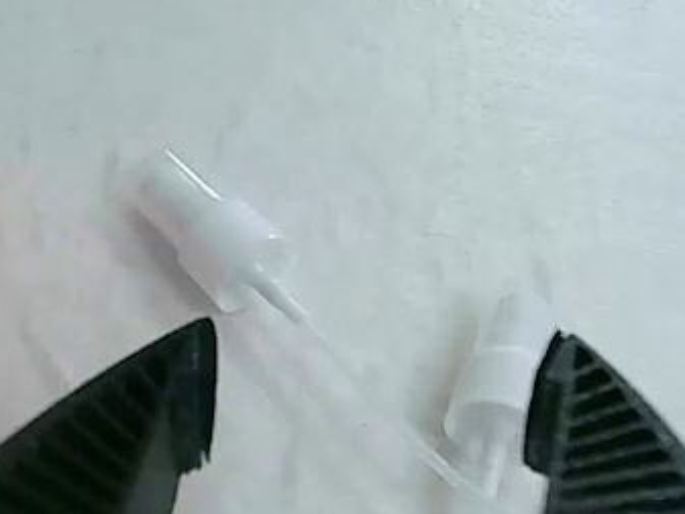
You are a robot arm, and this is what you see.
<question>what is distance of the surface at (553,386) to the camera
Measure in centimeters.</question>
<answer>Depth: 12.1 centimetres.</answer>
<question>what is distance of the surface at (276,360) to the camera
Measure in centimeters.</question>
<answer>Depth: 22.0 centimetres.</answer>
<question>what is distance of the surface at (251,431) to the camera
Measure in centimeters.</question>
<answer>Depth: 20.9 centimetres.</answer>
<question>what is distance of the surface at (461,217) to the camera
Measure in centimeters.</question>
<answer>Depth: 26.0 centimetres.</answer>
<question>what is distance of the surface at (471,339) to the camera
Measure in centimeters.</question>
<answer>Depth: 23.7 centimetres.</answer>
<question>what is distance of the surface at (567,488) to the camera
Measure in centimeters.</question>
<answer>Depth: 10.1 centimetres.</answer>
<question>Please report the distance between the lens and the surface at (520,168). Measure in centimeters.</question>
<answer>Its depth is about 27.6 centimetres.</answer>
